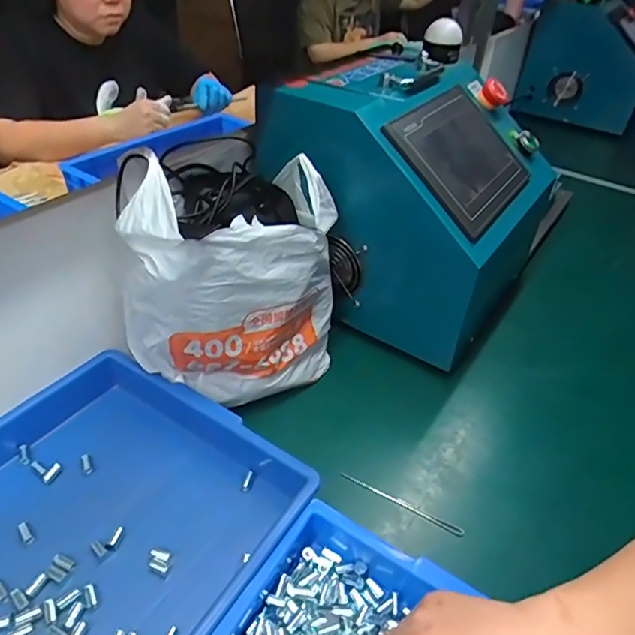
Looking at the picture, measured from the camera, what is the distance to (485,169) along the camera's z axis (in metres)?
0.579

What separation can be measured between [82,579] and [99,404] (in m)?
0.185

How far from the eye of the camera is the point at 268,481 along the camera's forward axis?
0.486 meters

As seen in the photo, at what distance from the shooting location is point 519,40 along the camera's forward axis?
1283 millimetres

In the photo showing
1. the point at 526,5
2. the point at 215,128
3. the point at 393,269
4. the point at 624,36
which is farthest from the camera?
the point at 526,5

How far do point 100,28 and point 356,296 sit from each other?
84.8 cm

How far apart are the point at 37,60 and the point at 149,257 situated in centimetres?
94.0

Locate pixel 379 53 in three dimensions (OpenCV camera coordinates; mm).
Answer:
(82, -348, 678)

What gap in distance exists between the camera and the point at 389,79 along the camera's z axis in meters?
0.574

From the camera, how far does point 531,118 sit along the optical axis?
1354mm

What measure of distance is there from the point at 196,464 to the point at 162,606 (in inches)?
5.24

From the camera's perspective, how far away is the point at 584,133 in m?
1.273

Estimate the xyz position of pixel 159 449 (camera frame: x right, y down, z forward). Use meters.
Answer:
(-0.158, 0.132, 0.514)

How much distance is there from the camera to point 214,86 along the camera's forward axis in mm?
1121

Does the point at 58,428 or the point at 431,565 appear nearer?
the point at 431,565

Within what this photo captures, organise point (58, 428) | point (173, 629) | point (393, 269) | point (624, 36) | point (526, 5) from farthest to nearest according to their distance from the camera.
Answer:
point (526, 5) → point (624, 36) → point (393, 269) → point (58, 428) → point (173, 629)

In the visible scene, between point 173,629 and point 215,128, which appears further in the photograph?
point 215,128

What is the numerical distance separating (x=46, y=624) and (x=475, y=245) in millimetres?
490

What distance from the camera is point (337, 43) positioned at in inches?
74.24

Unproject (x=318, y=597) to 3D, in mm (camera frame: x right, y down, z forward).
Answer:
(1, 222, 406)

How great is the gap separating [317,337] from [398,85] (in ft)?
0.969

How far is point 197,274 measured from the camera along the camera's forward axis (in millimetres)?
446

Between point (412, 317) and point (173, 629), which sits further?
point (412, 317)
